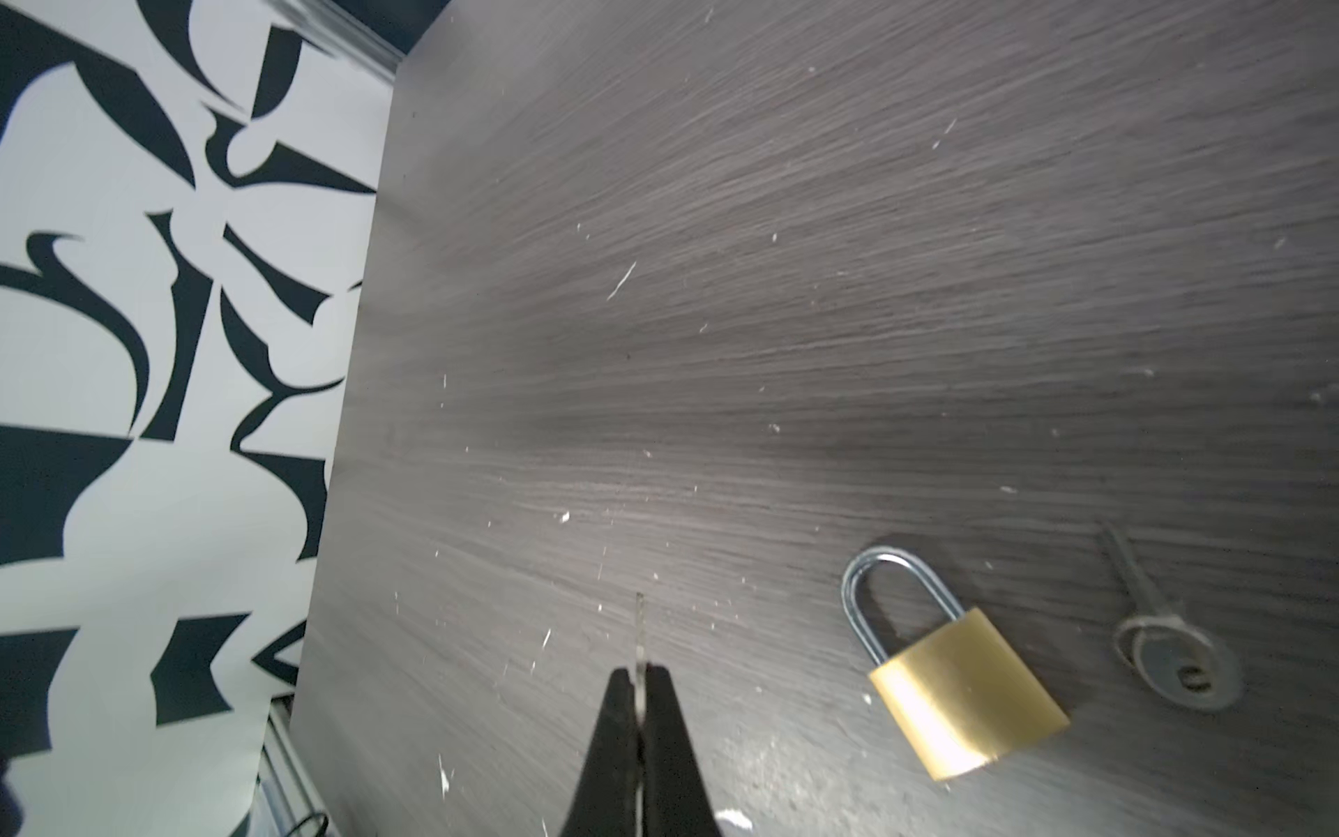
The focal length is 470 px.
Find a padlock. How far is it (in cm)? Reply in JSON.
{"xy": [969, 704], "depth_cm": 11.6}
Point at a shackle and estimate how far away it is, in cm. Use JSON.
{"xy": [881, 553], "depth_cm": 13.9}
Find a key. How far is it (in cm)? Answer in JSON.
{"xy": [1183, 660], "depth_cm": 10.1}
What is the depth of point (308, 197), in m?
0.560
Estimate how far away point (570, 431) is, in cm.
25.0
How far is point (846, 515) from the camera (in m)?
0.151
